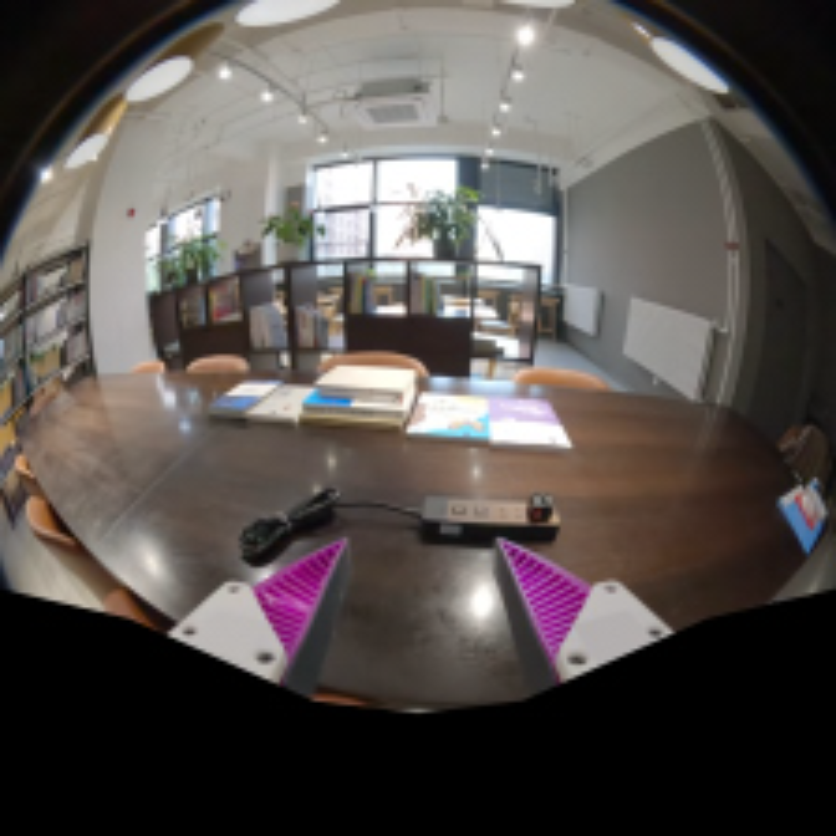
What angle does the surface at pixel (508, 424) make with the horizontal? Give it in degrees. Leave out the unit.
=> 3
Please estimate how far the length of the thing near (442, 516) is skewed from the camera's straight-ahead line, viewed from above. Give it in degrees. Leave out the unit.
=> 85
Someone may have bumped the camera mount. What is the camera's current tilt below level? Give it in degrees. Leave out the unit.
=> 26
